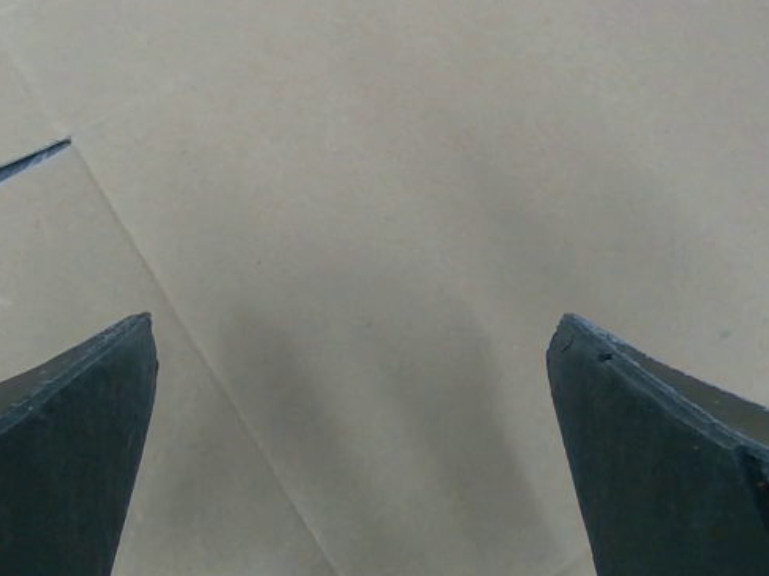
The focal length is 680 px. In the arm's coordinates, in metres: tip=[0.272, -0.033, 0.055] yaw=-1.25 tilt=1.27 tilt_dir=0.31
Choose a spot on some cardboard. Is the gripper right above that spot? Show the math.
Cardboard: at (476, 103)
Going straight down, the gripper lands at: (349, 369)
Gap right in the image ≈ 0.041 m
Gap up in the image ≈ 0.086 m
Image right, in the arm's axes = (cos(yaw), sin(yaw)) = (cos(-1.25), sin(-1.25)) = (0.315, -0.949)
Image up, in the arm's axes = (-sin(yaw), cos(yaw)) = (0.949, 0.315)
Move = gap right × image right + gap up × image up = 0.041 × (0.315, -0.949) + 0.086 × (0.949, 0.315) = (0.095, -0.012) m
Target = tip + move = (0.272, -0.033) + (0.095, -0.012) = (0.367, -0.045) m
Distance to move = √(0.095² + (-0.012)²) = 0.096 m
Lined up (within 0.02 m)? 0.096 ≥ 0.02, so no
